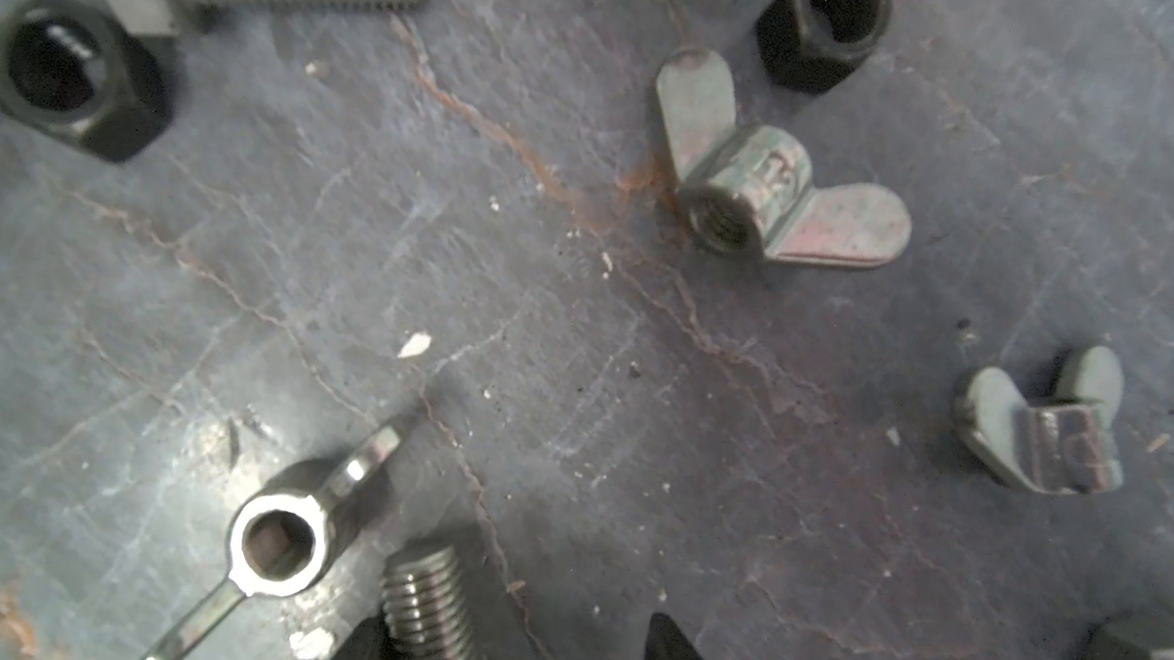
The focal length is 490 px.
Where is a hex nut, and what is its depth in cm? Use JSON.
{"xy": [76, 76], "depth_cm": 8.8}
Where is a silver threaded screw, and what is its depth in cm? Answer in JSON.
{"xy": [435, 630], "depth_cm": 8.4}
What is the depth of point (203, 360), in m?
0.094
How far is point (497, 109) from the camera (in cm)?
9.8
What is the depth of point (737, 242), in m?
0.097
